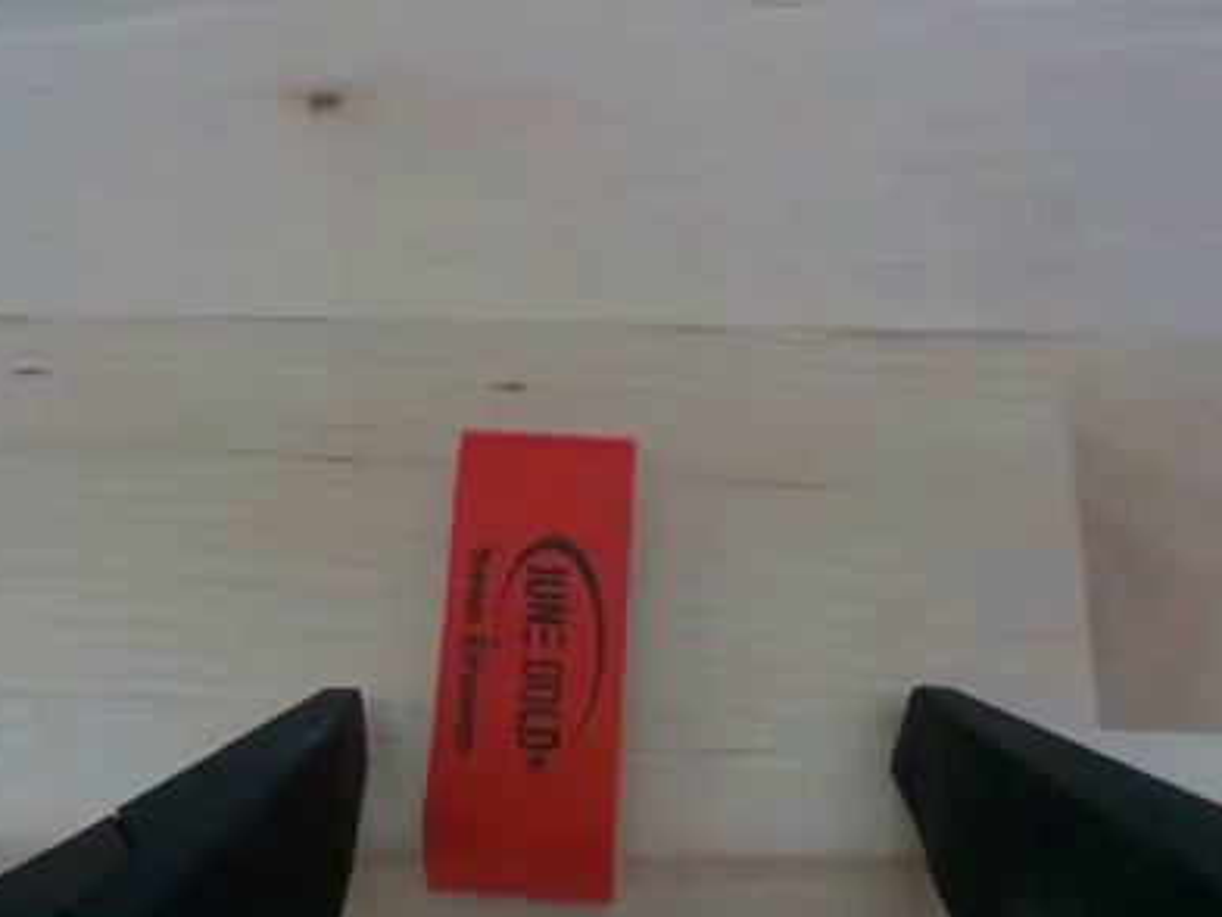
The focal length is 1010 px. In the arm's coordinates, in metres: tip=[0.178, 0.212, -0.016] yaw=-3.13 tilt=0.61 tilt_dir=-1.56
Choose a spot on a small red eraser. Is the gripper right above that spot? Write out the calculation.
Small red eraser: at (534, 662)
Spot straight below the gripper: (628, 748)
Error right in the image: about -0.011 m
Error up in the image: about 0.008 m
Image right, in the arm's axes = (cos(yaw), sin(yaw)) = (cos(-3.13), sin(-3.13)) = (-1.000, -0.012)
Image up, in the arm's axes = (-sin(yaw), cos(yaw)) = (0.012, -1.000)
Move = error right * image right + error up * image up = -0.011 * (-1.000, -0.012) + 0.008 * (0.012, -1.000) = (0.011, -0.008) m
New position = tip + move = (0.178, 0.212) + (0.011, -0.008) = (0.189, 0.204) m
Length of the move = sqrt(0.011^2 + (-0.008)^2) = 0.014 m
Lined up (within 0.02 m)? 0.014 < 0.02, so yes
